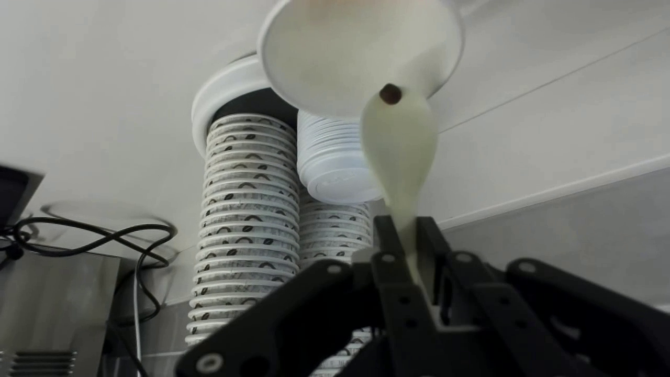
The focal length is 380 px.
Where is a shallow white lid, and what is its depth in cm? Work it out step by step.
Location: (341, 47)
Endpoints: (260, 59), (458, 59)
Apparent size = 458 - 260 = 198 px
Physical size ≈ 9.4 cm
Distance = focal length · physical size / apparent size = 380 · 9.4 / 198 = 18.0 cm
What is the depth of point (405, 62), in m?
0.20
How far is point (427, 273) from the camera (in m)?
0.14
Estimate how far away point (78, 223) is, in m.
0.70
